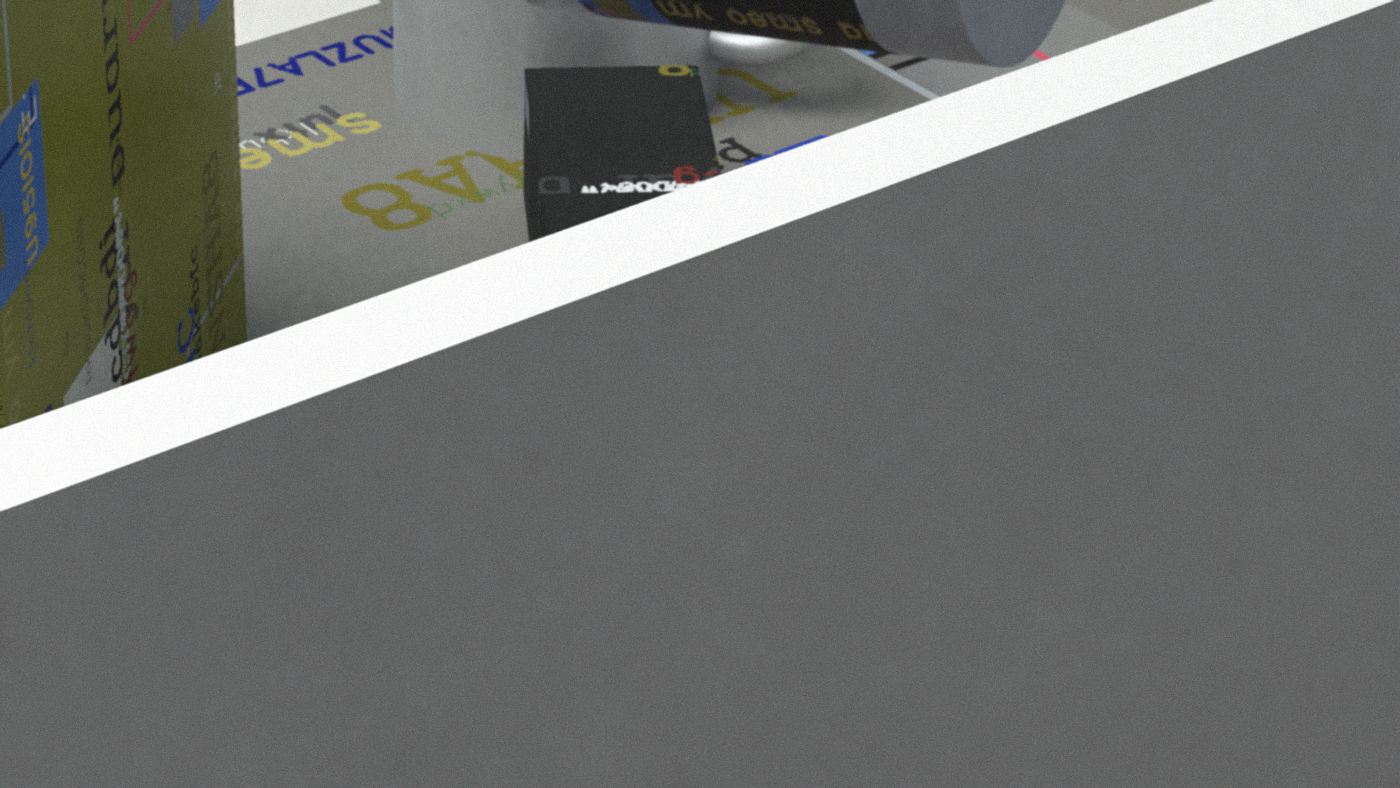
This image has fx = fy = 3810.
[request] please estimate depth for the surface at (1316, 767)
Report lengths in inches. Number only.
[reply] 32.9
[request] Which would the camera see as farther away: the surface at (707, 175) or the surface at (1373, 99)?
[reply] surface at (707, 175)
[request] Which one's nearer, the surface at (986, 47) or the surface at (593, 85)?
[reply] surface at (986, 47)
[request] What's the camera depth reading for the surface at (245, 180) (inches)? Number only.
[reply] 39.2
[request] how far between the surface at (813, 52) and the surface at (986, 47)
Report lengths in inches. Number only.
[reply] 22.7
